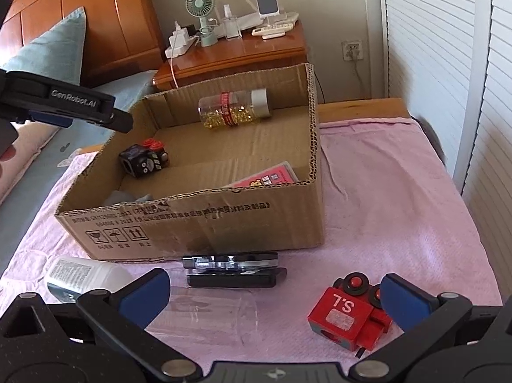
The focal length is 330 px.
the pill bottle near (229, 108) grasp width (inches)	1.8
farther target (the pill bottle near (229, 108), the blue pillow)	blue pillow
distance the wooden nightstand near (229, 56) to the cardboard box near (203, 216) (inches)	31.1
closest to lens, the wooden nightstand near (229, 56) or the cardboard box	cardboard box
